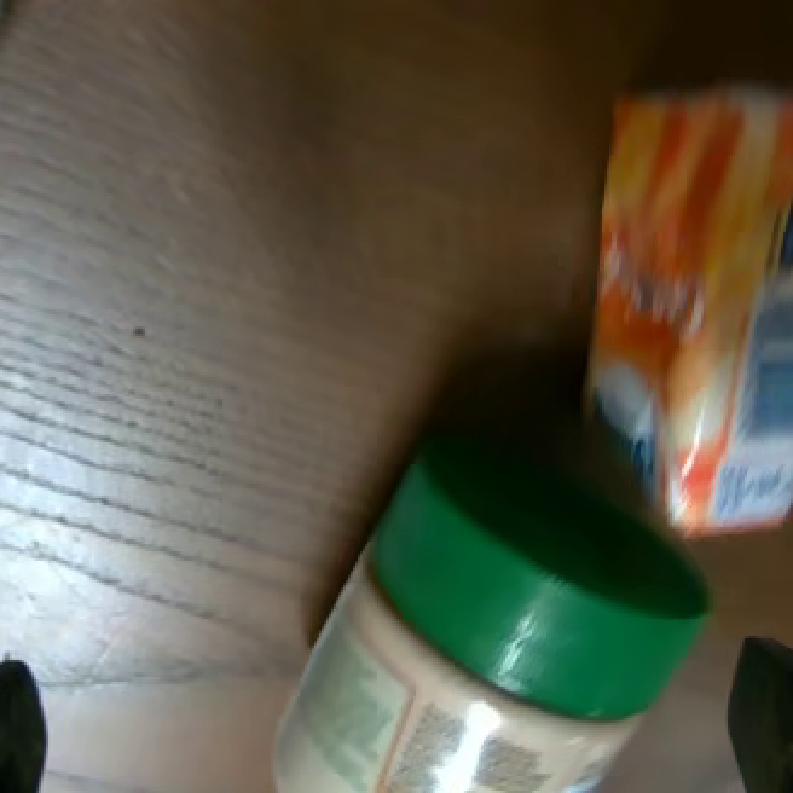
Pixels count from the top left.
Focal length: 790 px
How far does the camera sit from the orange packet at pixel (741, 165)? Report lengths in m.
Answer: 0.12m
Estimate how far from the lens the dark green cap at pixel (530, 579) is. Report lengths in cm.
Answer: 13cm
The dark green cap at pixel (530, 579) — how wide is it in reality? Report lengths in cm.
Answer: 6cm
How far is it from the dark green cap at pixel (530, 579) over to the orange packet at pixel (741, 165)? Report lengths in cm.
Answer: 7cm
